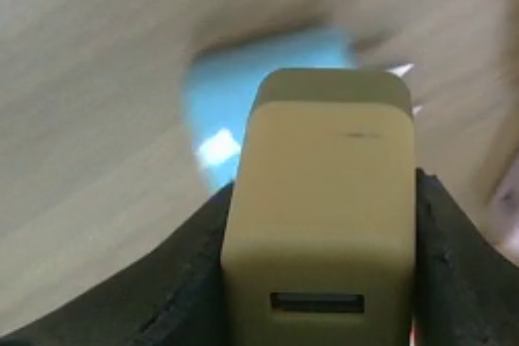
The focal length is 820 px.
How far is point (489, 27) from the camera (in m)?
0.24
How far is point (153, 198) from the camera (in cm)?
23.8
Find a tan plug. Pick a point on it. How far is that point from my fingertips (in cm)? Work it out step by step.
Where the fingertips would meet: at (331, 200), depth ≈ 14.9 cm
Tan plug: at (320, 141), depth ≈ 12.0 cm
Ahead = object depth - fingertip depth = 12.0 - 14.9 = -2.9 cm
Right of the fingertips ≈ -0.1 cm
Down from the fingertips ≈ -1.2 cm
Total distance = sqrt(ahead^2 + right^2 + down^2) = sqrt((-2.9)^2 + (-0.1)^2 + (-1.2)^2) = 3.1 cm
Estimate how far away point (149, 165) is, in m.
0.23
